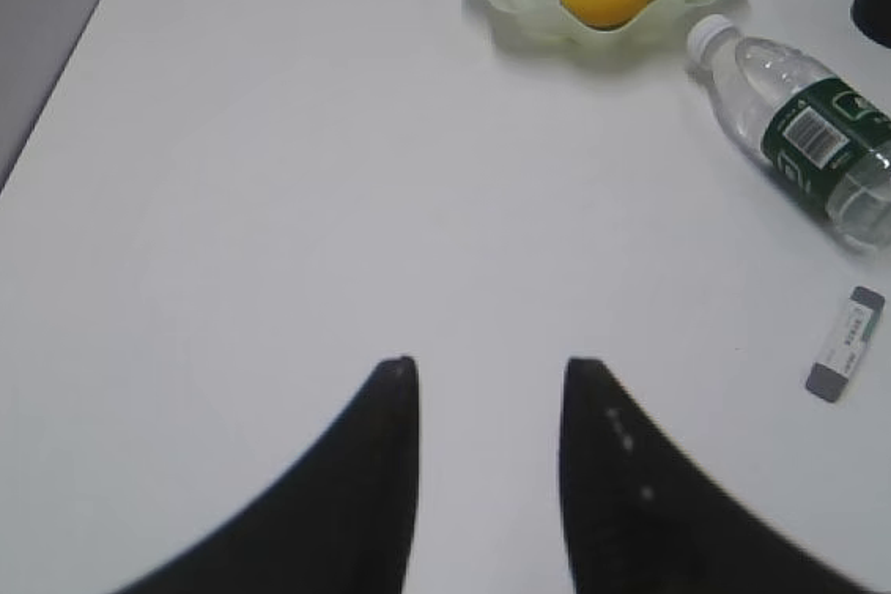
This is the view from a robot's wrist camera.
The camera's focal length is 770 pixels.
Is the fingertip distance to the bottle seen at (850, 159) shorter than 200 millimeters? No
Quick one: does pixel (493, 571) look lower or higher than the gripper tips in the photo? Lower
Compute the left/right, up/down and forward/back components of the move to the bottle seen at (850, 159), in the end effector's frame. 192 millimeters to the right, then 46 millimeters down, then 288 millimeters forward
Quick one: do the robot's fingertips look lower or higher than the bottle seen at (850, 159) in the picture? Lower
